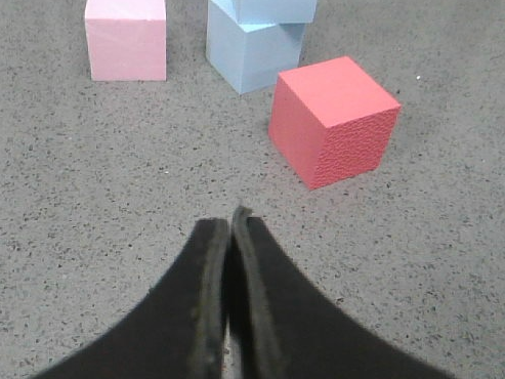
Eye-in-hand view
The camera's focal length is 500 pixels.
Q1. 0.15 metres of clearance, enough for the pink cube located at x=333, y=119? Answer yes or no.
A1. yes

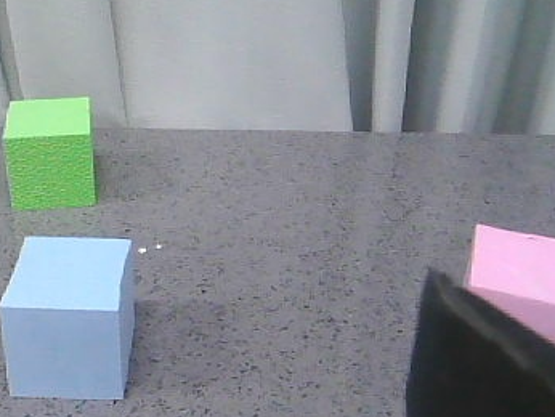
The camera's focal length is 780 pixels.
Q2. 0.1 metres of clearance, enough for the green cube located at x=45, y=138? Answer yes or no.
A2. yes

